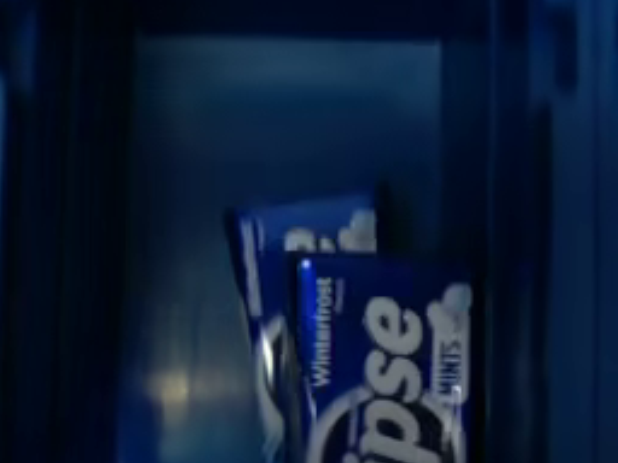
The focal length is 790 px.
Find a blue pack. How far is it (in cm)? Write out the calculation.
Position in the image: (380, 403)
Edges: (287, 451), (466, 454)
Span in the image = √((466 - 287)² + (454 - 451)²) = 179 px
Physical span ≈ 3.4 cm
Depth = focal length · physical span / span in the image = 790 · 3.4 / 179 = 15.0 cm
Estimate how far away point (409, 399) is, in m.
0.152
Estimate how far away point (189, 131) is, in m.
0.203
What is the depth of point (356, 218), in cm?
17.9
